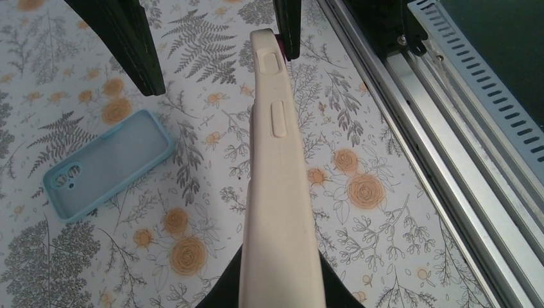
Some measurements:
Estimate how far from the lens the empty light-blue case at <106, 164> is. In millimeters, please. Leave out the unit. 338
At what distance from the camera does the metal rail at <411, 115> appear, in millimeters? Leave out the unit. 331
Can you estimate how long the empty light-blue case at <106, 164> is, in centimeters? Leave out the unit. 15.5
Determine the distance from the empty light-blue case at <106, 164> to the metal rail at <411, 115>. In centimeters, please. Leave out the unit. 37.4
